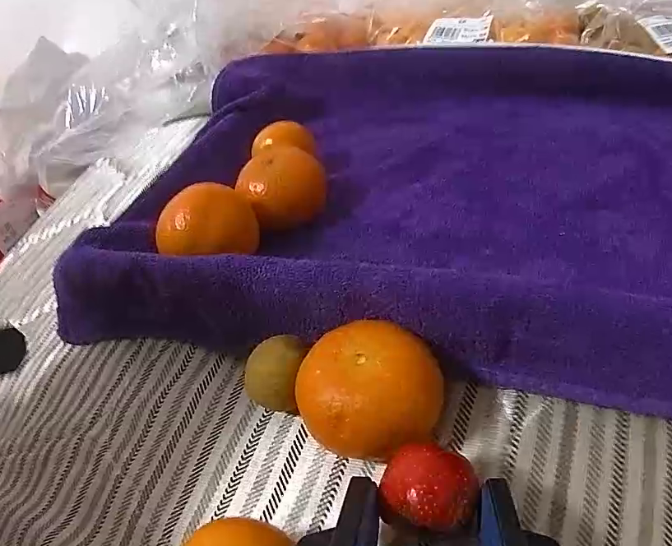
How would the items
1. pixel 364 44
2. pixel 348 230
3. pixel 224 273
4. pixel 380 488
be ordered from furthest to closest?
pixel 364 44 → pixel 348 230 → pixel 224 273 → pixel 380 488

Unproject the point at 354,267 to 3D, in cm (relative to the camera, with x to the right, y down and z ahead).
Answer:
(0.5, -0.2, 14.5)

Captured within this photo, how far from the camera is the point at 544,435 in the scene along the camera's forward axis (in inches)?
5.03

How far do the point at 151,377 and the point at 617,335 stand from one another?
0.167 meters

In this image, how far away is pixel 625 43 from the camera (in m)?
0.277

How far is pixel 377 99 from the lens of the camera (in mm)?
310

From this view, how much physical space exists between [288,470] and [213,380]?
5.3 cm

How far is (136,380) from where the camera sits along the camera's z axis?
19.4 centimetres

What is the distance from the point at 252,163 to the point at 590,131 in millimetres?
169

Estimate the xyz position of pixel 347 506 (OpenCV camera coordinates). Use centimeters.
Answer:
(0.1, 4.9, 10.0)

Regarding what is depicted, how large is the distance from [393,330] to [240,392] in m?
0.067

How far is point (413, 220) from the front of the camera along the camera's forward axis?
0.211m

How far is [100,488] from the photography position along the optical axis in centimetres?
15.9

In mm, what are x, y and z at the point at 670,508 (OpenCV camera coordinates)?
(85, 59, 99)

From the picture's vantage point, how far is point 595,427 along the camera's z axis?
4.91 inches

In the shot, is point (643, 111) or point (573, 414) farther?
point (643, 111)

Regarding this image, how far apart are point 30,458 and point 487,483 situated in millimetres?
188

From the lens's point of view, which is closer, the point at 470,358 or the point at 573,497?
the point at 573,497

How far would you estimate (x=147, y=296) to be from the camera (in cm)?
19.3

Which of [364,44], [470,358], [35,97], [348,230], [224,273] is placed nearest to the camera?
[470,358]

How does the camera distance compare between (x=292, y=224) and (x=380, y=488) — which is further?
(x=292, y=224)

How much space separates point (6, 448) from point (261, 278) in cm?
15.4

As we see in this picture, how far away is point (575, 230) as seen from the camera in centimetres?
18.1
